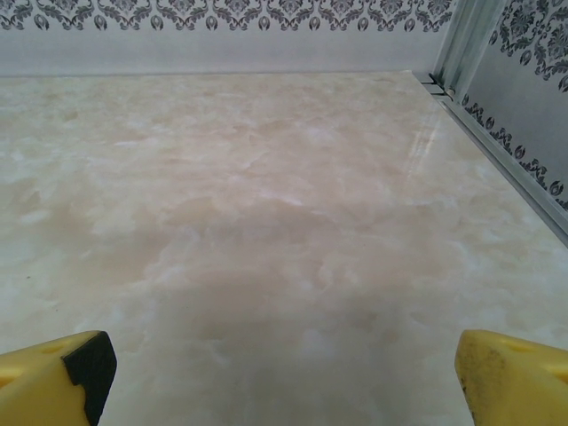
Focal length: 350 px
depth order the spot at pixel (115, 166) vs the spot at pixel (344, 231) - farther:
The spot at pixel (115, 166).
the spot at pixel (84, 228) camera range:
22.7 cm.
the spot at pixel (62, 231) / the spot at pixel (177, 406) distance:
14.0 cm.
nearest pick (the spot at pixel (177, 406), the spot at pixel (62, 231)):
The spot at pixel (177, 406).
the spot at pixel (106, 102) z-depth:
34.0 cm.
the spot at pixel (153, 346) distance from viewpoint:
17.5 cm.
